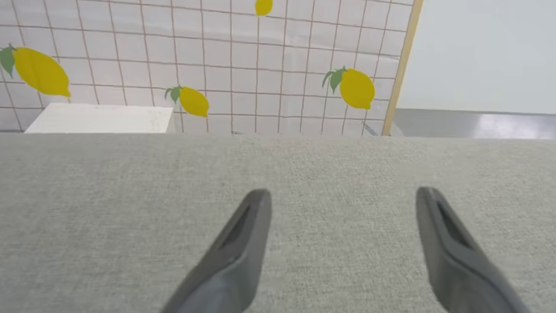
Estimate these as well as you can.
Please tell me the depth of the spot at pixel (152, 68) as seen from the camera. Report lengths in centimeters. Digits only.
73.2

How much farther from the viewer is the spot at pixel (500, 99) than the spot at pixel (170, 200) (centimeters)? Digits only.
85.5

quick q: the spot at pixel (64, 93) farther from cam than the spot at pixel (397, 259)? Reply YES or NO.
YES

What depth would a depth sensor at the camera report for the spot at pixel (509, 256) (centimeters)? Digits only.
16.2

